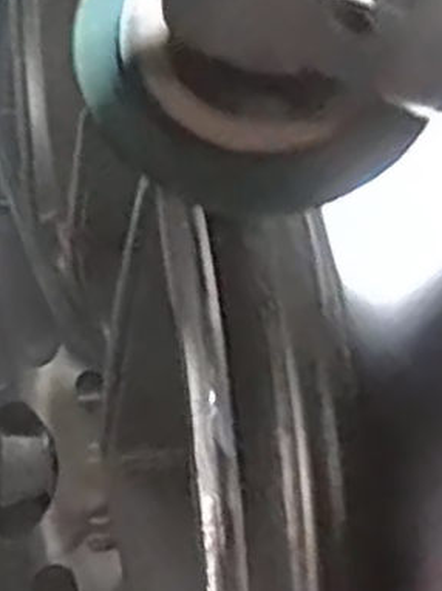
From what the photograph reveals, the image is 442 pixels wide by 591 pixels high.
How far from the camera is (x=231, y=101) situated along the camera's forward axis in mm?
267

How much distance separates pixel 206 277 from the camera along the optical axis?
262 millimetres

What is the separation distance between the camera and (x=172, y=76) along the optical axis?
0.268 metres

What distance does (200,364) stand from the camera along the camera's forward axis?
25.3 cm

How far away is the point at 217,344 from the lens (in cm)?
25.9

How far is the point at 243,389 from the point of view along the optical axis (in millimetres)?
270

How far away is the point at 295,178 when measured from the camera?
0.884ft

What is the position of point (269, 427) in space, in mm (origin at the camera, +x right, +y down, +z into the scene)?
(12, 34, 272)

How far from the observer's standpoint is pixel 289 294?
0.939 feet

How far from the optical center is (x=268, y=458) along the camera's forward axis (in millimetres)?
271

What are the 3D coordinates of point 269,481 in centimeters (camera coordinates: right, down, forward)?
(1.2, 4.8, 27.0)

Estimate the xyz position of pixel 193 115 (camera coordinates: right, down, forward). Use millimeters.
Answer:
(-7, -46, 266)
